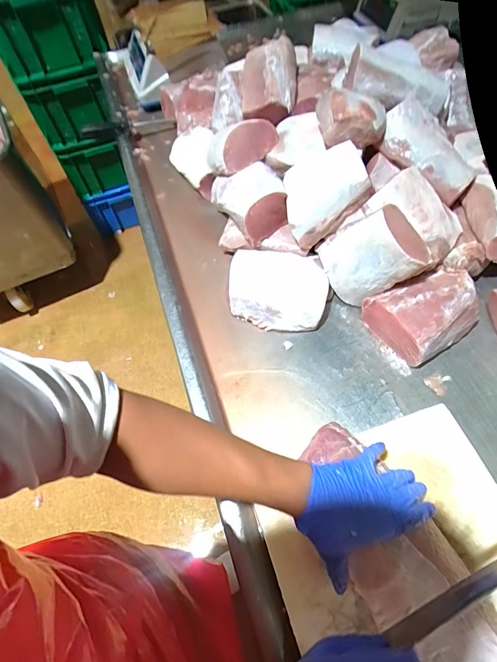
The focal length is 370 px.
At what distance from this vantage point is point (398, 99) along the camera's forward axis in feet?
2.251

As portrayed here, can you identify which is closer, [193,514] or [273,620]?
[273,620]

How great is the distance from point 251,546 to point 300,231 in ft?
1.583

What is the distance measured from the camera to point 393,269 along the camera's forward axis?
57.2 cm

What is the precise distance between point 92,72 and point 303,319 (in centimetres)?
141.8

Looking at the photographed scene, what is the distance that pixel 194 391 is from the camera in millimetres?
578

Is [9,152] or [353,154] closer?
[353,154]

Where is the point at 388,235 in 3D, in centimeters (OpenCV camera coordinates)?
(20.8, -14.1, 55.6)

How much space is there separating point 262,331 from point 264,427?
0.550ft

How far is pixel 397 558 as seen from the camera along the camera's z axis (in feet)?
1.327

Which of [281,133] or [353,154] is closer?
[353,154]

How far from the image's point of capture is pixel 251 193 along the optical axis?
2.200 ft

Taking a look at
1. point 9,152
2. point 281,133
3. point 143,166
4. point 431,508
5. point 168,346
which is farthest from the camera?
point 168,346

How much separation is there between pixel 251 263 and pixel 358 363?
253mm

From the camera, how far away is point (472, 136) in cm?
79.9

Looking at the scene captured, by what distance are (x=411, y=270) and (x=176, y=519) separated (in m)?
1.149

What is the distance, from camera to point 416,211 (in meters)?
0.597

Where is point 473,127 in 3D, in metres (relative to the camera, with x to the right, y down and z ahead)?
(0.492, -0.445, 0.817)

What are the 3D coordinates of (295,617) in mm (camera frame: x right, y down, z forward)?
(55, 337, 439)

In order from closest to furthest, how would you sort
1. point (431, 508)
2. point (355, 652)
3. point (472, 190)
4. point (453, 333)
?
point (355, 652)
point (431, 508)
point (453, 333)
point (472, 190)

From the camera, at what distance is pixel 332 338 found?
63.7 cm

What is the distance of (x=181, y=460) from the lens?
33.9cm

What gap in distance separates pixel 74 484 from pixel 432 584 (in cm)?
128.1
